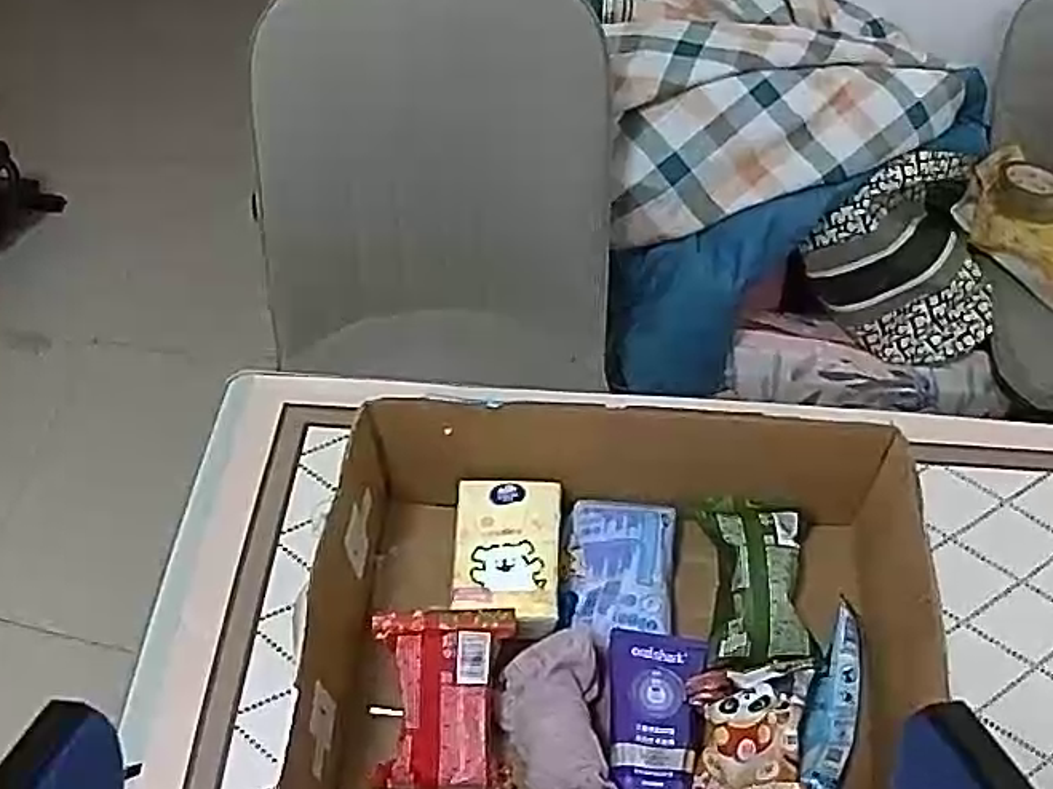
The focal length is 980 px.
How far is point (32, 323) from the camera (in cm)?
176.7
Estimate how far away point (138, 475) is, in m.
1.54
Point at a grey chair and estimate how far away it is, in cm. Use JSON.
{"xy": [429, 171], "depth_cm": 100.5}
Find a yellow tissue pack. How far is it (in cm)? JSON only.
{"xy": [507, 558], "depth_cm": 56.8}
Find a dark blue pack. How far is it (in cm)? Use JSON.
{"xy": [652, 732], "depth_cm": 52.2}
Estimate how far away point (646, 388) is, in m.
1.22
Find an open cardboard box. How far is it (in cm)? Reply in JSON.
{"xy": [909, 553], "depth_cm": 51.2}
